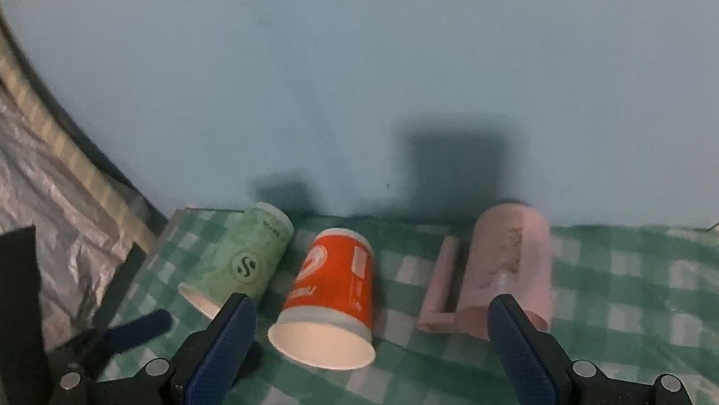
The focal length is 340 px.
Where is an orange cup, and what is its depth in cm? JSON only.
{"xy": [332, 294], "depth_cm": 24.9}
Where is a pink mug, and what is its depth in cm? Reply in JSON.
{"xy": [506, 266], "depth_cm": 22.2}
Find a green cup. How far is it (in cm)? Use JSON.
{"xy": [244, 261], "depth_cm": 31.7}
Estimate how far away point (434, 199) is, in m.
0.34
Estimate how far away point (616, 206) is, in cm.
26.3
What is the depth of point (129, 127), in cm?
40.5
